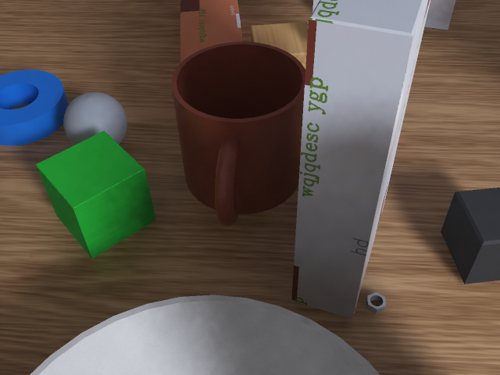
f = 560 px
The distance between the lens and the mug at (255, 141) is 31.2 cm.
By my estimate, the box at (350, 140) is 21.5 cm from the camera.
When the nut at (378, 298) and the ball at (94, 117) are compared by distance to the camera, the closer is the nut.
By my estimate, the point at (426, 248) is 33.4 cm from the camera.
In this image, the depth of the point at (261, 291) is roughly 31.6 cm.
Checking the point at (113, 278) against the point at (174, 307), the one with less depth is the point at (174, 307).
Of the point at (248, 362) and the point at (486, 132), the more remote from the camera is the point at (486, 132).
